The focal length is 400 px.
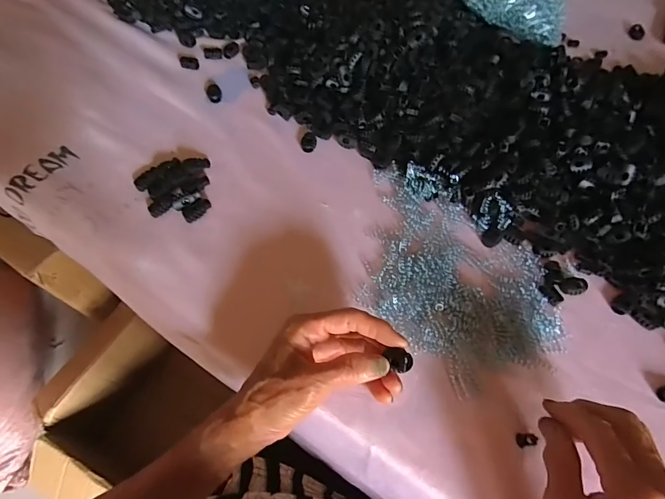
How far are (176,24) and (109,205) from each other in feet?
0.949

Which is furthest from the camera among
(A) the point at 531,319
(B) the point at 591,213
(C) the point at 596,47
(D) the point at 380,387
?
(C) the point at 596,47

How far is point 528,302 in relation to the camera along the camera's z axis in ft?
1.175

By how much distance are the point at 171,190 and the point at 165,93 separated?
149mm

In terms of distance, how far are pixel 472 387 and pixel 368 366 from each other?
0.355 feet

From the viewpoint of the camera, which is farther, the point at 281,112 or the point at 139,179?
the point at 281,112

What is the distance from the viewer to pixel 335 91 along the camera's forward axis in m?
0.463

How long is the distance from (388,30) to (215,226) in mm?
298

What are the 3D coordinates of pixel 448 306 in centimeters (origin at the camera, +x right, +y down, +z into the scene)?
(10.3, 5.1, 35.2)

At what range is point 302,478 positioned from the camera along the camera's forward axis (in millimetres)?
410

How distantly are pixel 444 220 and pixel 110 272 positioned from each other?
0.332 meters

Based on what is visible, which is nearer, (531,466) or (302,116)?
(531,466)

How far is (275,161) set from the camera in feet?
1.415

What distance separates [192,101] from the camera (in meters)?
0.469

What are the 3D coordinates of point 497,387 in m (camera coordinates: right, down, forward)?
(0.137, 0.114, 0.329)

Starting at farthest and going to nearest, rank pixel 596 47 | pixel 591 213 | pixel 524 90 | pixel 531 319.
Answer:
pixel 596 47 → pixel 524 90 → pixel 591 213 → pixel 531 319

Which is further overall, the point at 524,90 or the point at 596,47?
the point at 596,47

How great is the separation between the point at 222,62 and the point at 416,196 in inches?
12.06

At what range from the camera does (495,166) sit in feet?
1.357

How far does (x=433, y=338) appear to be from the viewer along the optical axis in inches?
13.42

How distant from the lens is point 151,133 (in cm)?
43.7

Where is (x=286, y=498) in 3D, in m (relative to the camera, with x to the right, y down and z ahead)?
(-0.044, 0.239, 0.381)

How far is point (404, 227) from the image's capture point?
393 millimetres
